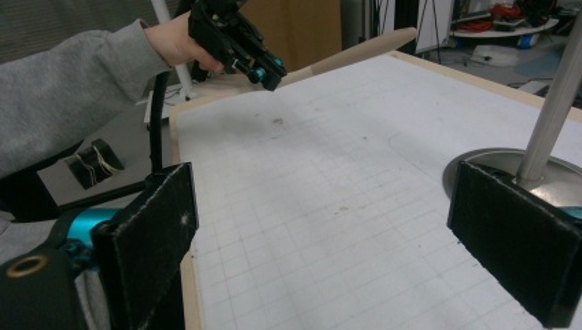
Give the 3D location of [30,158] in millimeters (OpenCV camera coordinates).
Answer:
(-326, -8, 371)

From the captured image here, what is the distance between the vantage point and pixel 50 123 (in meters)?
0.368

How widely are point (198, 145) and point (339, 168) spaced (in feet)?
0.795

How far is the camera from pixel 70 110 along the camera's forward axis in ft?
1.227

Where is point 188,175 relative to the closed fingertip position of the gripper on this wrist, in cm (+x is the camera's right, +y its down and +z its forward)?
(-4.2, -0.5, -1.5)

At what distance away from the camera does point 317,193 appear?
0.348 m

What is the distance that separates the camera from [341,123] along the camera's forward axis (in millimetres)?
476

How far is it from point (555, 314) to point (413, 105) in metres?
0.469

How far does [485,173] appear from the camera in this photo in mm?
81

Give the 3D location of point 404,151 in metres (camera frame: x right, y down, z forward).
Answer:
(0.148, -0.017, 0.387)

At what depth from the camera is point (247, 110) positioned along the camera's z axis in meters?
0.570

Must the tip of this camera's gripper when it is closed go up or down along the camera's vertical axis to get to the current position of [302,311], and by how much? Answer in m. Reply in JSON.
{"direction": "down", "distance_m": 0.108}

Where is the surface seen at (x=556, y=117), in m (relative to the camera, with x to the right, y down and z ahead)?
(0.224, -0.040, 0.249)

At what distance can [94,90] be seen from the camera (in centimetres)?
37.9

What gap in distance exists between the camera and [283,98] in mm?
589

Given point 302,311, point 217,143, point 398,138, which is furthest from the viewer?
point 217,143

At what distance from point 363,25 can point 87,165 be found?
2.046 metres

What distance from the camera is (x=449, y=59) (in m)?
2.482

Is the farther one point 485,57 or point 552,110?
point 485,57

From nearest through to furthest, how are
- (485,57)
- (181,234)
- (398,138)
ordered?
(181,234), (398,138), (485,57)

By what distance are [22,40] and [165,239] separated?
9.231 feet

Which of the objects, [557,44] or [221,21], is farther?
[557,44]

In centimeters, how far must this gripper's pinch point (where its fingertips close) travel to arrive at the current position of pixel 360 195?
23.2

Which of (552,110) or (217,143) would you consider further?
(217,143)

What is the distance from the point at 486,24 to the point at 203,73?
2948 millimetres

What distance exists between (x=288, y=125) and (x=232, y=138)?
0.310ft

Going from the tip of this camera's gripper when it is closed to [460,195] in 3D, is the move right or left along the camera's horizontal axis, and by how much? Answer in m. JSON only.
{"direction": "right", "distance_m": 0.044}
